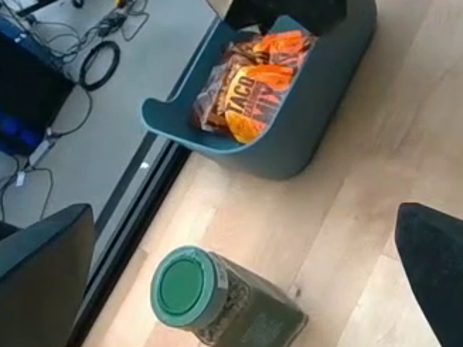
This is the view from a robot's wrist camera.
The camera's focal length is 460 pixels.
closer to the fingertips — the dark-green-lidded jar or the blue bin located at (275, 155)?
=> the dark-green-lidded jar
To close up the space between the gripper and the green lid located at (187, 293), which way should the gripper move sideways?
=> left
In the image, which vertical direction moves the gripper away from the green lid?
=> up
